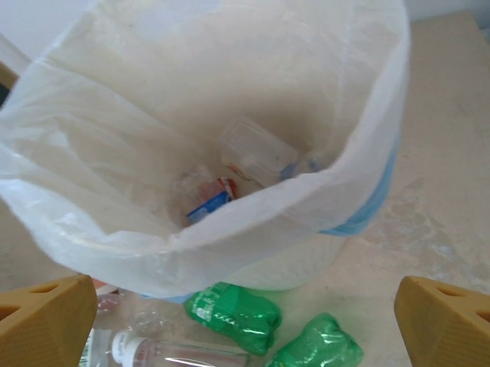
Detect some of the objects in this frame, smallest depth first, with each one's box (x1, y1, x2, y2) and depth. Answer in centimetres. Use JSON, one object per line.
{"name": "white trash bin", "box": [0, 0, 410, 297], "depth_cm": 30.9}
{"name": "green plastic bottle", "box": [266, 313, 364, 367], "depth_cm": 31.0}
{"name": "green plastic bottle", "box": [184, 283, 282, 356], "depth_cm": 35.0}
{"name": "clear plastic container", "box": [220, 117, 299, 187], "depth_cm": 37.0}
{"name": "crumpled clear plastic wrapper", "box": [121, 294, 181, 338], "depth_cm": 39.7}

